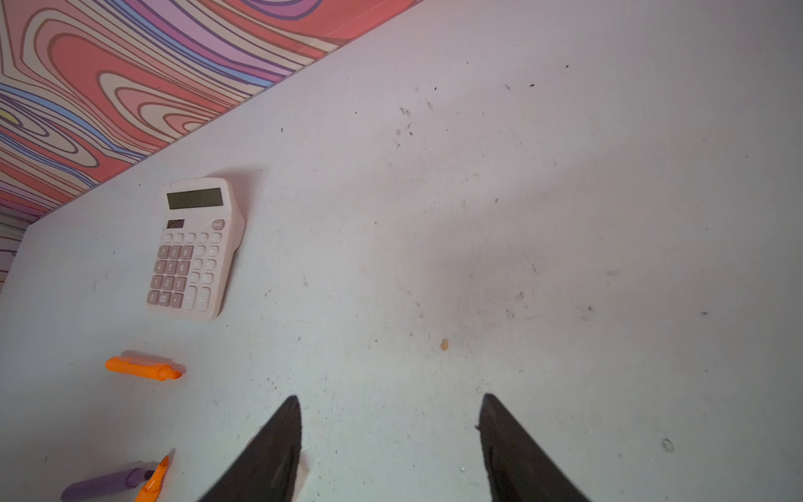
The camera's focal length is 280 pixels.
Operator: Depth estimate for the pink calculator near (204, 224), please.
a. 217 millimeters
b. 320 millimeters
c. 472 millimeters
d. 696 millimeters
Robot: b
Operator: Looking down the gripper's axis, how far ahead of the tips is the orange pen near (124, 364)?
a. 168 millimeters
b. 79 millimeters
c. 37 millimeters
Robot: a
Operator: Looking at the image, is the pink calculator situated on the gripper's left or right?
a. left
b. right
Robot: a
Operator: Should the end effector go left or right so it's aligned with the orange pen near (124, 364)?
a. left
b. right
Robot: a
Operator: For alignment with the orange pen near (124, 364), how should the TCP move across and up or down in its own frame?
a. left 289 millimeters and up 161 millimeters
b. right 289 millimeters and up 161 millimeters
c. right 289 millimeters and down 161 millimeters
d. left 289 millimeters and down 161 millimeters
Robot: d
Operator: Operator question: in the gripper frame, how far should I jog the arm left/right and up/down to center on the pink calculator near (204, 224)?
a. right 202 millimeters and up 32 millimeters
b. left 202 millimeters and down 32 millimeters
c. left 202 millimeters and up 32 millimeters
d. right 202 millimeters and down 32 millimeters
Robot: b
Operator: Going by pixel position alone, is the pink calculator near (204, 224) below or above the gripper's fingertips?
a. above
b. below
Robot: a
